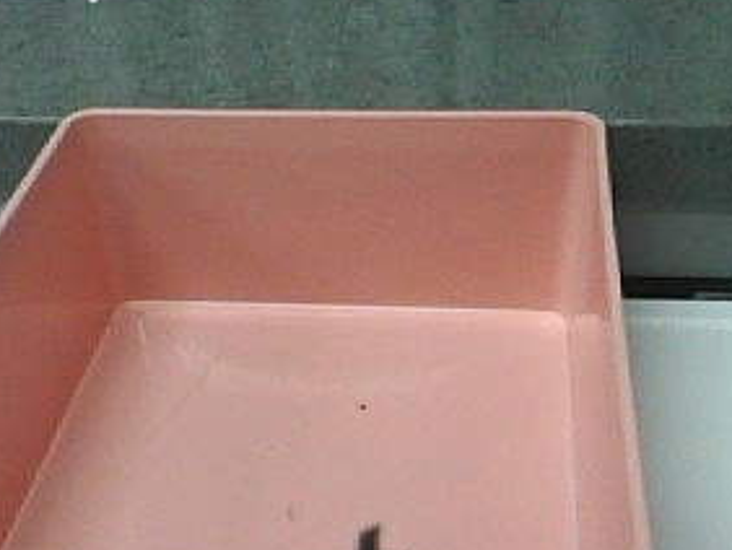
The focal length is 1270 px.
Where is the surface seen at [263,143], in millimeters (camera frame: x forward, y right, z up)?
(568, -46, 58)

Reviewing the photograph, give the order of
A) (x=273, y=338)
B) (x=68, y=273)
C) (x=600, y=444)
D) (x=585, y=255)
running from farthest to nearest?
(x=273, y=338)
(x=68, y=273)
(x=585, y=255)
(x=600, y=444)

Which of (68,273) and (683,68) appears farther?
(683,68)

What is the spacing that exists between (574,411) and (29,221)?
0.775 ft

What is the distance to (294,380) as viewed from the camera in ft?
1.856

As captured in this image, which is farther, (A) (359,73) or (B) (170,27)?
(B) (170,27)

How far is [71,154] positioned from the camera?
0.562 m

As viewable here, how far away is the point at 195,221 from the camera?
1.950 feet

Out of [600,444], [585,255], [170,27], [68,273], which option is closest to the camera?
[600,444]

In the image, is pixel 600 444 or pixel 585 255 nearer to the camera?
pixel 600 444

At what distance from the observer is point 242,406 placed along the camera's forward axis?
551 mm

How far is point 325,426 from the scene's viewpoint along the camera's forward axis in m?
0.538

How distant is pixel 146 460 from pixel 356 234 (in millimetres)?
145

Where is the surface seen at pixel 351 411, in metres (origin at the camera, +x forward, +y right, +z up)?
(0.546, -0.006, -0.059)

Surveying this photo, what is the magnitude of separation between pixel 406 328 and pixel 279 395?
7.6 centimetres

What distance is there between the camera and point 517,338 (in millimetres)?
588

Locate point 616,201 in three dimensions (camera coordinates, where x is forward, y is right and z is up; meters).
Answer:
(0.595, 0.115, 0.034)

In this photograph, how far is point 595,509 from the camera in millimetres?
433

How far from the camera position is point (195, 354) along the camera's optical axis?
584 millimetres

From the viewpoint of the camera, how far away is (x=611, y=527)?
39.0 centimetres

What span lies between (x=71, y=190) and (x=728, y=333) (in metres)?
0.304

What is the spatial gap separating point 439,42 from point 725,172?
163 millimetres

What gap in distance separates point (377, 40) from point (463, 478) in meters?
0.256
